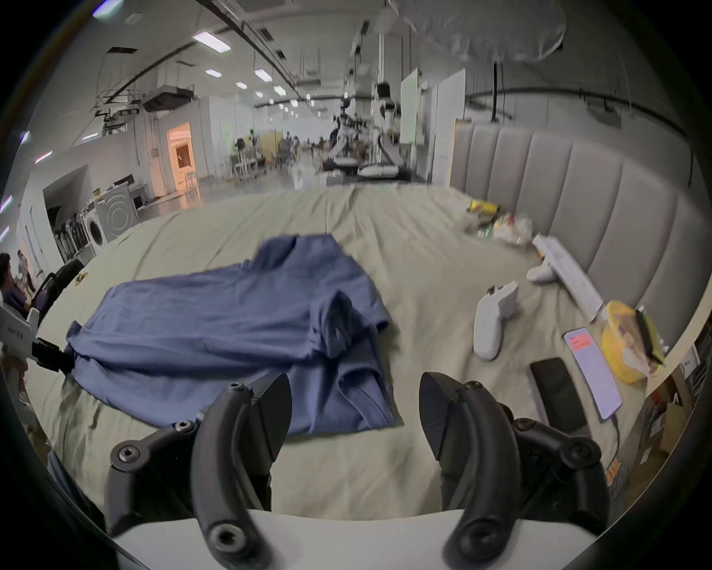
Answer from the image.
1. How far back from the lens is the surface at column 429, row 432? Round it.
Around 9 centimetres.
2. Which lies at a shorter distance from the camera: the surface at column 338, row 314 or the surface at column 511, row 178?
The surface at column 338, row 314.
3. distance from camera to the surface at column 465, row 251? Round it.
Around 40 centimetres.
